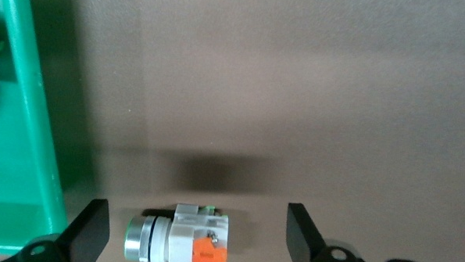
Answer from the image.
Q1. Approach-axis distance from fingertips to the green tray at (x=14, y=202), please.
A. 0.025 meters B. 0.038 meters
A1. B

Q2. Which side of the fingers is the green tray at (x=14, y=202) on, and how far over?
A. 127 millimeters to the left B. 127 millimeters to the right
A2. A

